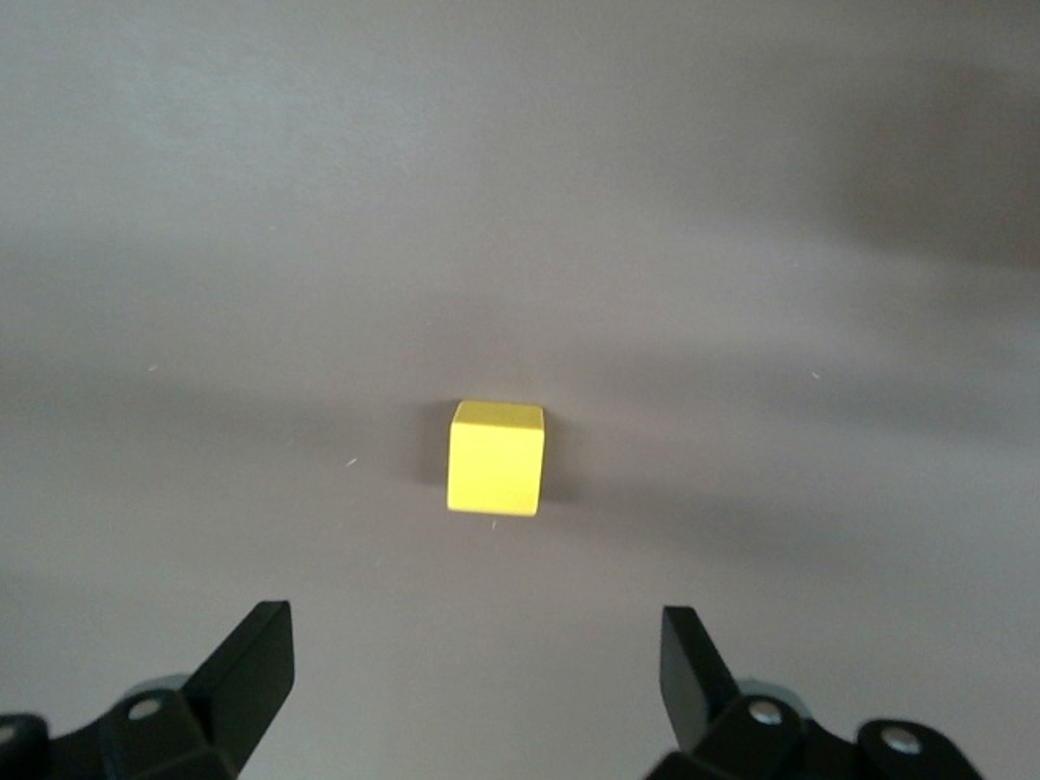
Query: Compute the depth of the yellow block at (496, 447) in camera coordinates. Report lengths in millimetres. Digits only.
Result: 337
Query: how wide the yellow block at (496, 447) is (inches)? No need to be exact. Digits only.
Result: 2
